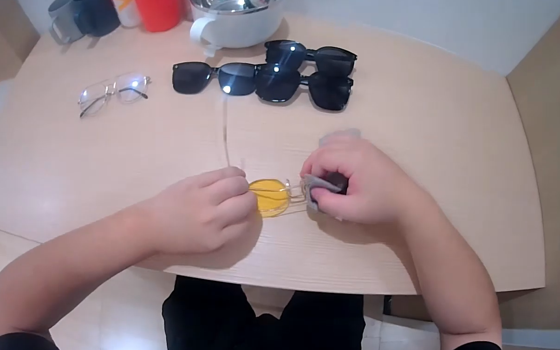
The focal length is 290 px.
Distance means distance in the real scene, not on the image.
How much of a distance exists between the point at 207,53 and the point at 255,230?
298 mm

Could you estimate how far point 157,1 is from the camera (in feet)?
1.384

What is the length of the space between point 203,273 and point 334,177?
7.59 inches

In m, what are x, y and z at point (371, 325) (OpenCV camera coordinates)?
(0.370, 0.591, 0.982)

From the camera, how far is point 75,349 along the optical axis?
90.1 cm

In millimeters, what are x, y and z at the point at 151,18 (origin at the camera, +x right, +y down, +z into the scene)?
(-244, -308, 451)

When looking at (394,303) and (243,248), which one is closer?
(243,248)

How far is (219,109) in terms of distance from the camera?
0.408m

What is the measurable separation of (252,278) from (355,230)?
0.476 ft

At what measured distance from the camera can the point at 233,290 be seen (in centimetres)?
63.4

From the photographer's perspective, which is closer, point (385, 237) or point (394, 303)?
point (385, 237)

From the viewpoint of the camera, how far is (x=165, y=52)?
436 mm

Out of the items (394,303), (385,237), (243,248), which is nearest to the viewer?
(243,248)

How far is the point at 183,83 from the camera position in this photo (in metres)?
0.414

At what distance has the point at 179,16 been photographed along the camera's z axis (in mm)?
472

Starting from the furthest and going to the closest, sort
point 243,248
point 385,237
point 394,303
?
point 394,303, point 385,237, point 243,248

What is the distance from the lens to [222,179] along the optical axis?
28.1 cm

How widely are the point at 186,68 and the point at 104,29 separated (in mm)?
264

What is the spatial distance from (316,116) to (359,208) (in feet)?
0.602

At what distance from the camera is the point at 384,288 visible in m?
0.326

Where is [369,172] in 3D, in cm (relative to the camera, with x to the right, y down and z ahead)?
(8.8, -0.4, 27.1)

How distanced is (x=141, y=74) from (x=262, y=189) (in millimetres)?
284
